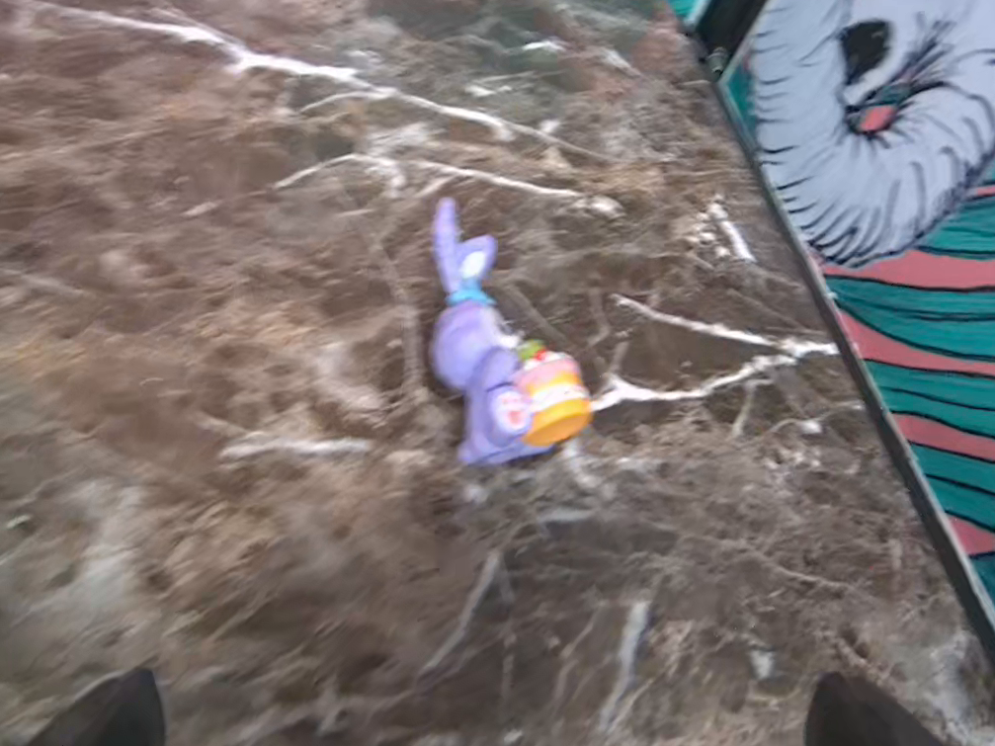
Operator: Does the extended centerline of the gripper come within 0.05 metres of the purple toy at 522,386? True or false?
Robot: true
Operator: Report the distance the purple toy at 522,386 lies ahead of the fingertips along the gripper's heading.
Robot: about 0.129 metres
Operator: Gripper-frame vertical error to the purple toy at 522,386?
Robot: 0.027 metres down
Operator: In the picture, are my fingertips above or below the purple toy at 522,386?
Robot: below
